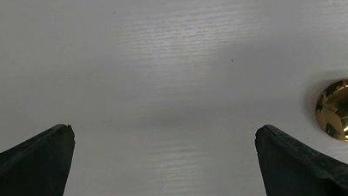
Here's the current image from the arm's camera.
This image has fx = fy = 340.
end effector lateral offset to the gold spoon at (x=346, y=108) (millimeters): right 109
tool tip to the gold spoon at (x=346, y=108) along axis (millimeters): 38
